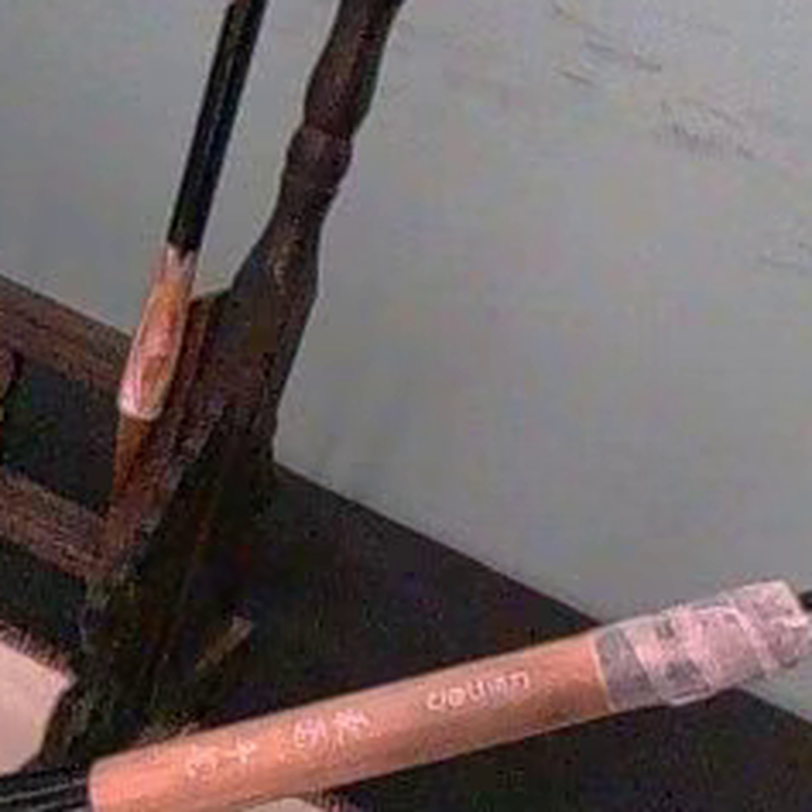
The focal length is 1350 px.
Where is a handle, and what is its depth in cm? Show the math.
Pixel: (666, 659)
Opposite edges: (92, 811), (811, 619)
Size in pixels = sqrt((811 - 92)^2 + (811 - 619)^2) = 744 px
Real size ≈ 11.6 cm
Distance = focal length * real size / size in pixels = 1350 * 11.6 / 744 = 21.0 cm
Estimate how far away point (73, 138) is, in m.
0.48
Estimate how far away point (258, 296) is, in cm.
27.8
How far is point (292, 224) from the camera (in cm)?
27.3
